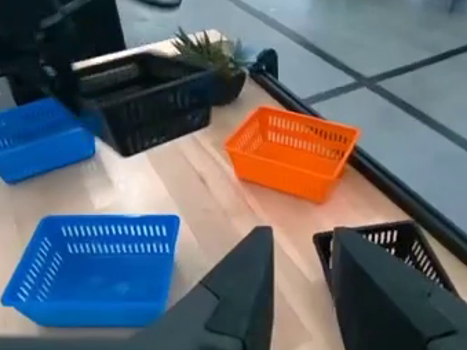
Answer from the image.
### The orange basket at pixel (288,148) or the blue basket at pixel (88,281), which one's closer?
the blue basket

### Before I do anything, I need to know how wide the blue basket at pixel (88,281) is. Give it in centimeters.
approx. 15.5 centimetres

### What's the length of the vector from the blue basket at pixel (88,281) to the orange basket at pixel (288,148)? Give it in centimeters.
approx. 32.4 centimetres

